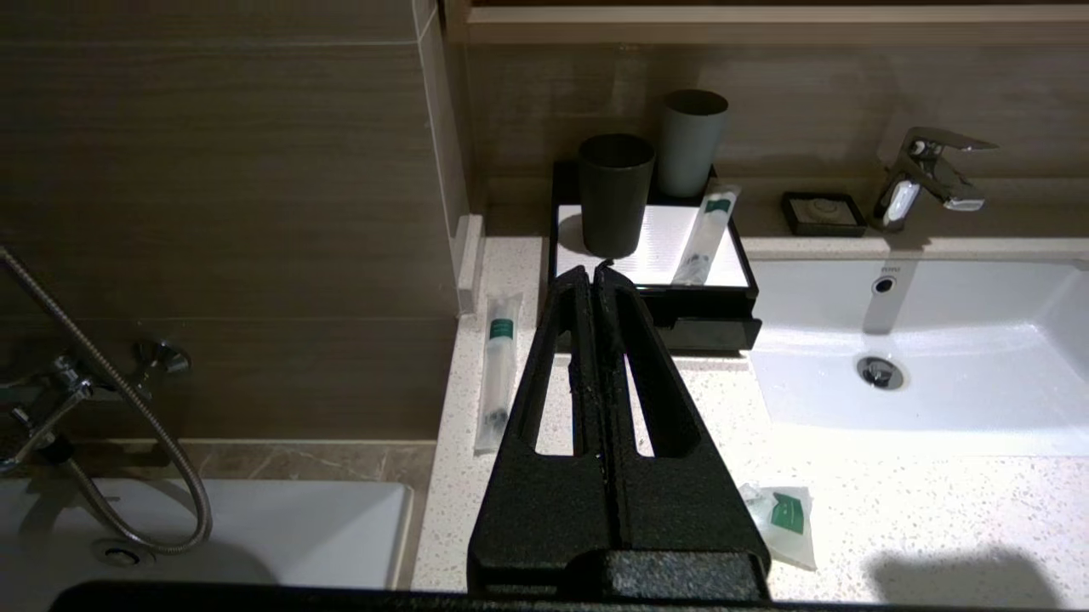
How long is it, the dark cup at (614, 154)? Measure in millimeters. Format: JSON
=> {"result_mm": 126}
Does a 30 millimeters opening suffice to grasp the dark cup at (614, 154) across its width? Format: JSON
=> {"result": false}
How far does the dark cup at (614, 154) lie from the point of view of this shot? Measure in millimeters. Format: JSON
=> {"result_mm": 560}
